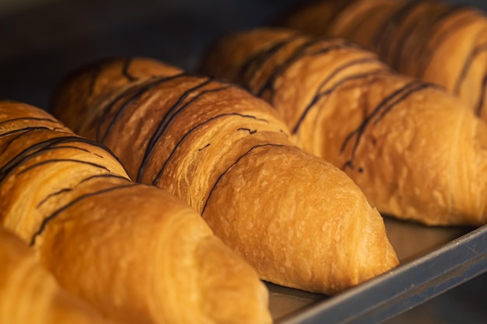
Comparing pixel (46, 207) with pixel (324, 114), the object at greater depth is pixel (324, 114).
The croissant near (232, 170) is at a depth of 15.8 inches.
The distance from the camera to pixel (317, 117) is 18.2 inches.
